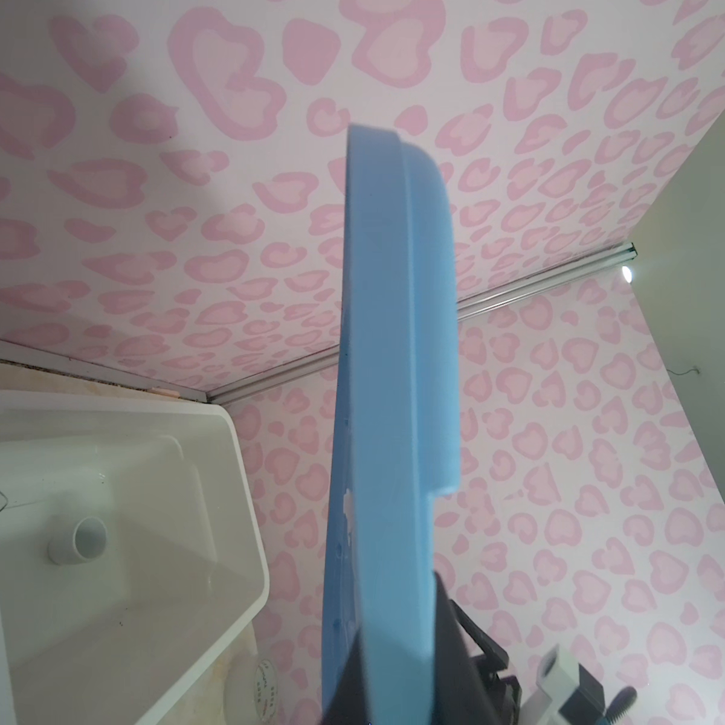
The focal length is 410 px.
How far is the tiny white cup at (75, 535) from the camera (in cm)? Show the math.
Actual size ≈ 4.6 cm
Opposite edges: (72, 520), (82, 563)
Apparent size = √((82 − 72)² + (563 − 520)²) = 44 px
Distance from the camera = focal length × actual size / apparent size = 410 × 4.6 / 44 = 42.9 cm
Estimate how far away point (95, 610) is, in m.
0.46
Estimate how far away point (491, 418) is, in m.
0.85
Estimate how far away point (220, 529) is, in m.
0.52
